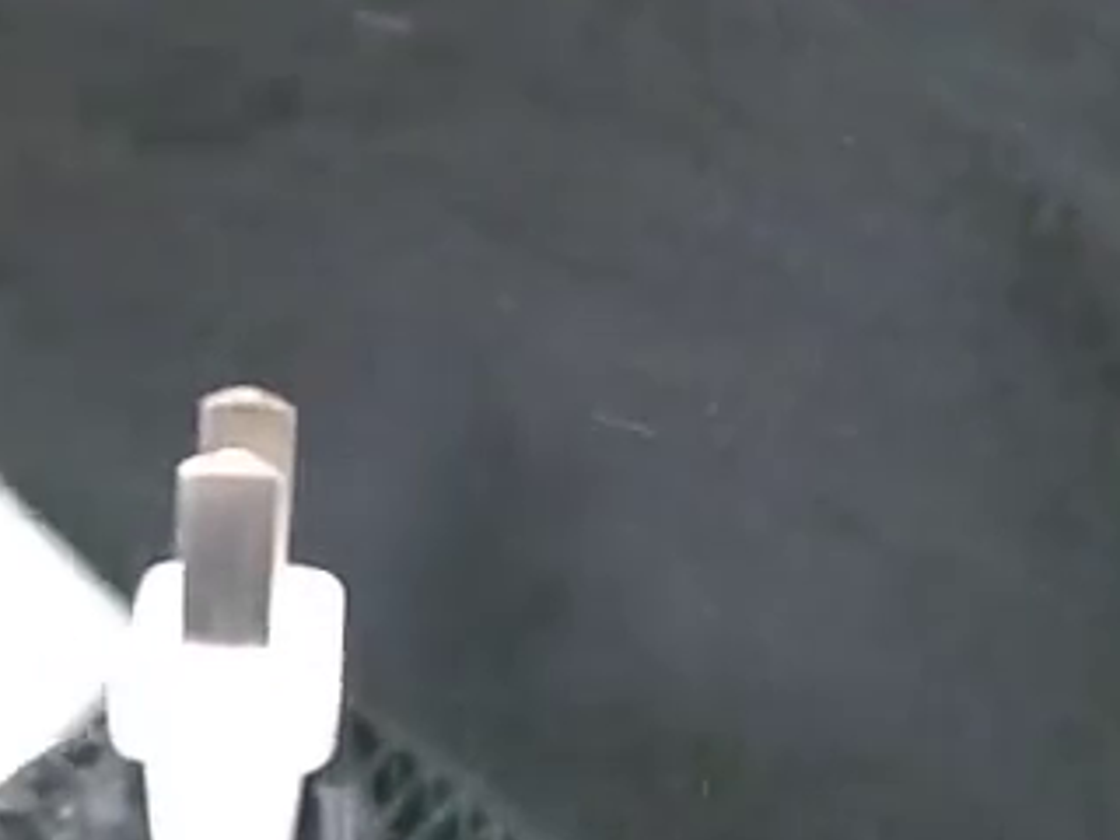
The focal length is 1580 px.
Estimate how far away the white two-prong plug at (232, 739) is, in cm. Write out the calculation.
Physical size ≈ 1.6 cm
Opposite edges: (109, 719), (327, 756)
Apparent size = sqrt((327 - 109)^2 + (756 - 719)^2) = 221 px
Distance from the camera = focal length * physical size / apparent size = 1580 * 1.6 / 221 = 11.4 cm
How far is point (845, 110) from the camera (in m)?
0.15
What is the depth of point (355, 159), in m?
0.15
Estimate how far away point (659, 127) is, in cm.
14.9
